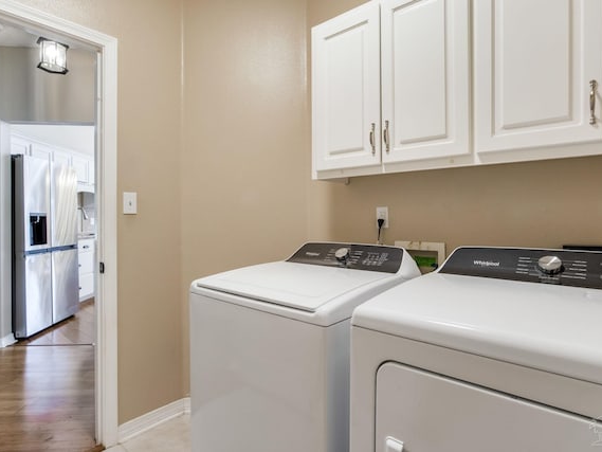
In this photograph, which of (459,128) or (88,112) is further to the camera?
(88,112)

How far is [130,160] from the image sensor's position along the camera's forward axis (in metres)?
1.94

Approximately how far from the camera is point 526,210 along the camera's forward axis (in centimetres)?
138

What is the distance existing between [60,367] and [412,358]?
3167 mm

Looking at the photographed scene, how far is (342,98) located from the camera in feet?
5.13

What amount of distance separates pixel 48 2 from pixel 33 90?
2104 mm

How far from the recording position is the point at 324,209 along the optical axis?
6.76 ft

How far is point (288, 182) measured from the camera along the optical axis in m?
2.13

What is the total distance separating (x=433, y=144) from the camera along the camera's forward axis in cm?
131

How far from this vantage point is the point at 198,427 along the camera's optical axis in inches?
54.6

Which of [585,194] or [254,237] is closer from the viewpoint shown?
[585,194]

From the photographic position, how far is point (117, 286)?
1900 mm

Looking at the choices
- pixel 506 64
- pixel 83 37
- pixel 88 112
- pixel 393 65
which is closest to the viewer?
pixel 506 64

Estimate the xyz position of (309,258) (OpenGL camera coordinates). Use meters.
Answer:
(0.04, -0.15, -1.70)

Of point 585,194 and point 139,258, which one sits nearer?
point 585,194

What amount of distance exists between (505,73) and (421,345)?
3.01 feet

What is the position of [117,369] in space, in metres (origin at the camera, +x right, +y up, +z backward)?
(-0.95, -0.75, -1.90)

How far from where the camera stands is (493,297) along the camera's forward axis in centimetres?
91

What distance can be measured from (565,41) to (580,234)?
662mm

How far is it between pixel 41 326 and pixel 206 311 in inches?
136

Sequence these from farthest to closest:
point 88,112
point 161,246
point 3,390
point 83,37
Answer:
1. point 88,112
2. point 3,390
3. point 161,246
4. point 83,37

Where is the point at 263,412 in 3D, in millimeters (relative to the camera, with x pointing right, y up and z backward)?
(-112, -569, -1104)

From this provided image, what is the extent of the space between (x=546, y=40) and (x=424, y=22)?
1.38ft
